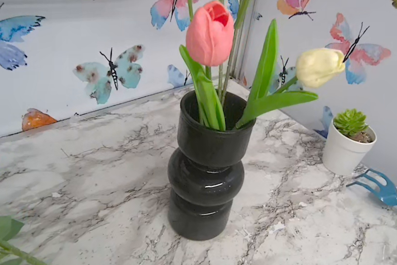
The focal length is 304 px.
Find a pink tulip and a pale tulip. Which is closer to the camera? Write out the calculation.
Pink tulip: pixel (210, 33), depth ≈ 20.8 cm
Pale tulip: pixel (318, 67), depth ≈ 26.3 cm
Depths: 20.8 < 26.3
Answer: pink tulip
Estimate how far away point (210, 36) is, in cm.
20.9
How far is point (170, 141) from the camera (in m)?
0.584
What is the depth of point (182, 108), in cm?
34.4
